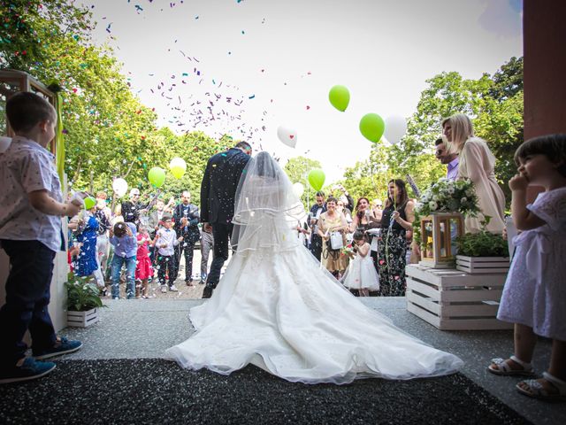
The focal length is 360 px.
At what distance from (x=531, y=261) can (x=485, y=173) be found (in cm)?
174

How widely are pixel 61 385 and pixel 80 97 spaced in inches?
555

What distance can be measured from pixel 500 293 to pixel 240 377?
92.0 inches

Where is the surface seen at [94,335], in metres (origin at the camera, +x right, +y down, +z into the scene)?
(-1.65, 1.07, 3.11)

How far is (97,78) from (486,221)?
1446 centimetres

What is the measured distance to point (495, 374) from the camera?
225 centimetres

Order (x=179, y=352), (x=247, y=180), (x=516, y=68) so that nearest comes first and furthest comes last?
(x=179, y=352) < (x=247, y=180) < (x=516, y=68)

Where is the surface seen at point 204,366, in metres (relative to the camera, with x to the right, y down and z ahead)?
(-0.51, 0.99, 2.31)

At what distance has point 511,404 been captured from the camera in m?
1.86

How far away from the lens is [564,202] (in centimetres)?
193

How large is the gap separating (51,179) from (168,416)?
5.51 ft

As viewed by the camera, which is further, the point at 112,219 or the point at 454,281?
the point at 112,219

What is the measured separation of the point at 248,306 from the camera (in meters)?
3.05

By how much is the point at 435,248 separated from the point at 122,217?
5.53 m

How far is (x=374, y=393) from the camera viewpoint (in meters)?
2.00

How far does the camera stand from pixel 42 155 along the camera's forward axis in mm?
2338

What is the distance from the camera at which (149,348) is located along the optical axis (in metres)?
2.76

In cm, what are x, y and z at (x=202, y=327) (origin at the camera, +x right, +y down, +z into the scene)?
(-65, 93, 288)

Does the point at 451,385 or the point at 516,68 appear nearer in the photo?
the point at 451,385

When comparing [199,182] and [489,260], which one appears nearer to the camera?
[489,260]

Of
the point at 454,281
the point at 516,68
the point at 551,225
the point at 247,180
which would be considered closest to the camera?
the point at 551,225

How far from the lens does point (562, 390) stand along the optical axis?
189cm

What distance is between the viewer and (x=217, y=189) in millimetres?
4695
